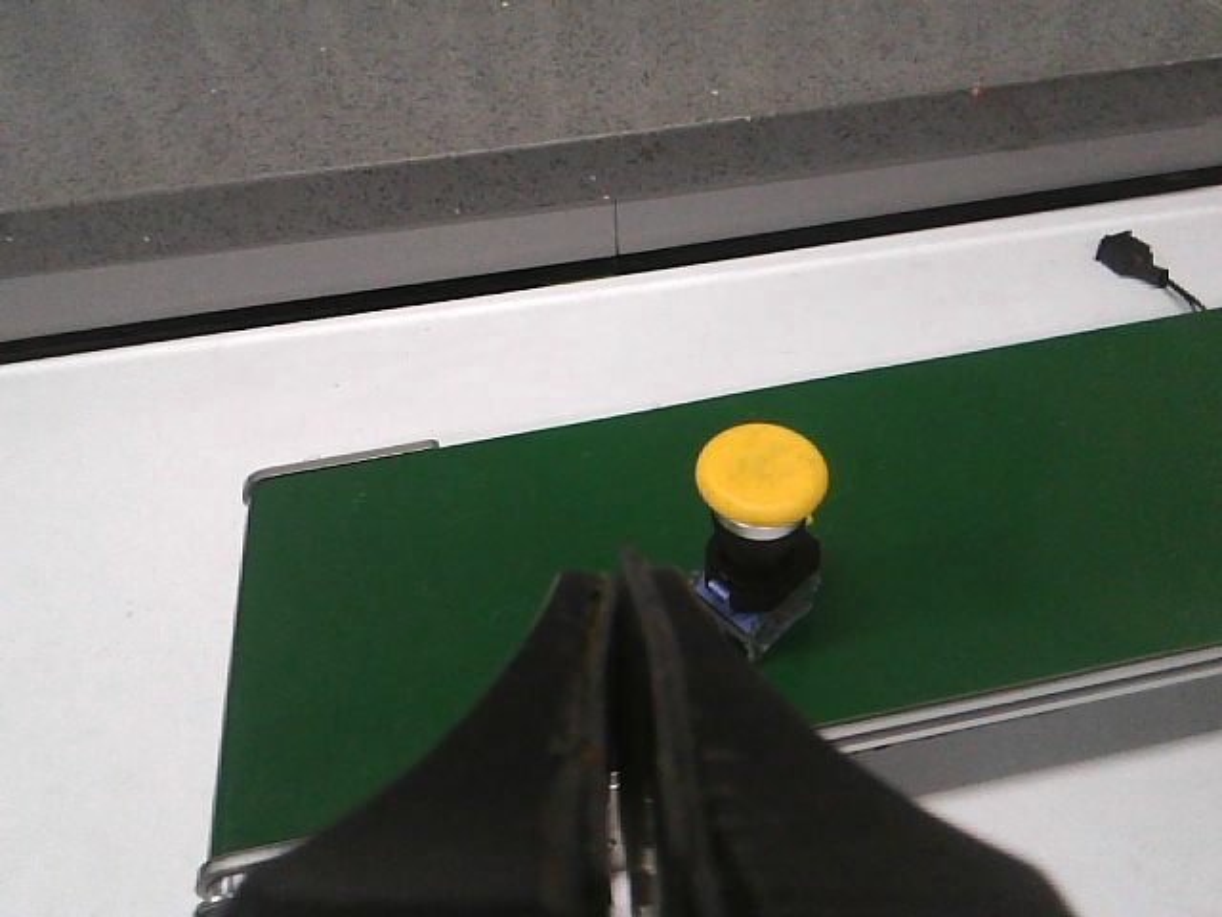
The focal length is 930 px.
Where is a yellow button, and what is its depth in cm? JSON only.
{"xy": [760, 476], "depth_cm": 25.7}
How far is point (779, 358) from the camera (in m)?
0.508
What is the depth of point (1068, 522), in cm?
34.0
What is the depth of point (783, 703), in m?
0.083
